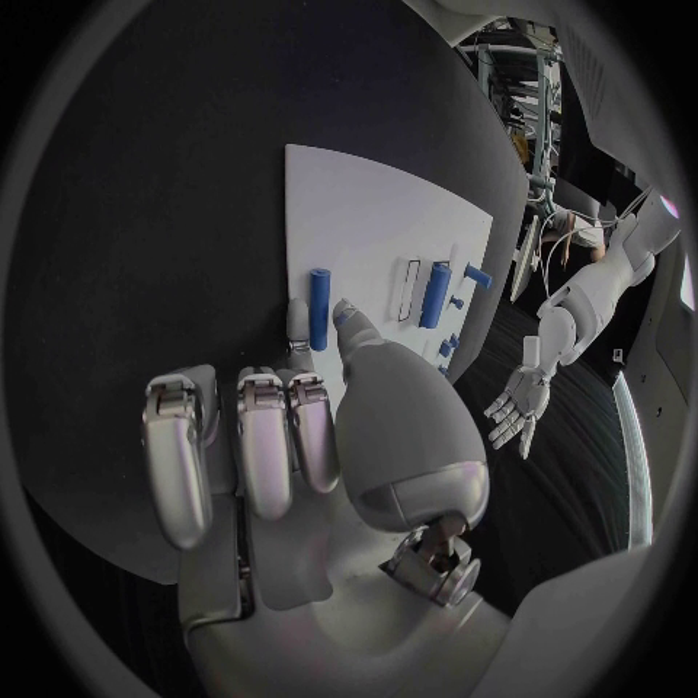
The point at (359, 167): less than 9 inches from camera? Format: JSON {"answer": true}
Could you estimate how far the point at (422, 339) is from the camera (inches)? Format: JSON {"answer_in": 11.1}
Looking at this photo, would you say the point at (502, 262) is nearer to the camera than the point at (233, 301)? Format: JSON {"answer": false}
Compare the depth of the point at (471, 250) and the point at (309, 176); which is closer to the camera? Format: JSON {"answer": "point at (309, 176)"}
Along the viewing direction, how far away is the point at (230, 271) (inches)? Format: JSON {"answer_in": 4.1}
